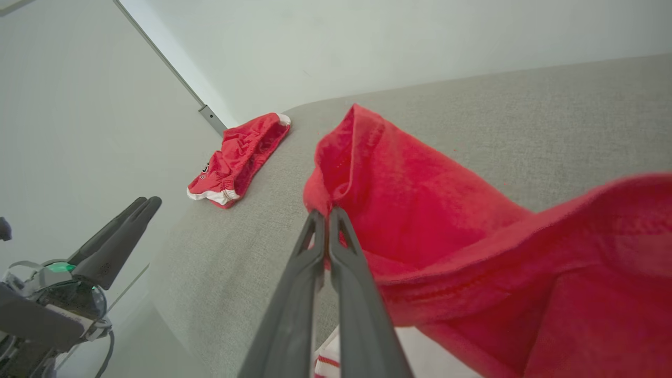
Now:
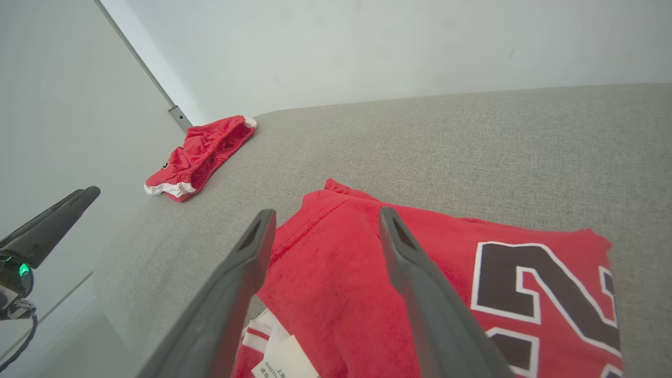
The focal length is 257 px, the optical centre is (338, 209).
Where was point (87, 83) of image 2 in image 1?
[121, 91]
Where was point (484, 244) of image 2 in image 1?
moved
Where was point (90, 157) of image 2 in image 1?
[131, 163]
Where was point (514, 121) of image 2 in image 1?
[598, 104]
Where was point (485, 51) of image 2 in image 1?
[543, 19]
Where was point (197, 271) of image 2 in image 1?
[252, 283]
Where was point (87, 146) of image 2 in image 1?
[127, 152]
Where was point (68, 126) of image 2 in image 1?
[108, 134]
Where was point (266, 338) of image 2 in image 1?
[337, 365]
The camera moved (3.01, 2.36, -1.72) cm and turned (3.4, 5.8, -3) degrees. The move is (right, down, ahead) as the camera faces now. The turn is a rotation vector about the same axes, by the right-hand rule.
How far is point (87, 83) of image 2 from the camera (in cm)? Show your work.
Same point in image 1: (121, 91)
Lens distortion: too large to triangulate
Depth by eye ≈ 82.1 cm
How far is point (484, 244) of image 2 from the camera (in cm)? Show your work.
Same point in image 1: it moved, so can't triangulate
Depth by eye ≈ 15.1 cm
